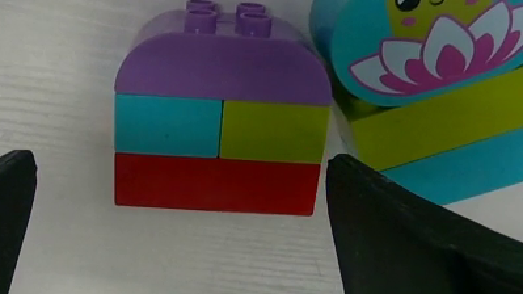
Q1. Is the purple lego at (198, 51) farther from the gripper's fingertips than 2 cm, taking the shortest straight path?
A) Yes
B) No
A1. A)

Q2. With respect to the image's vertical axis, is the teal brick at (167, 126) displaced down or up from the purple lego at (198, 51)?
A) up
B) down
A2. B)

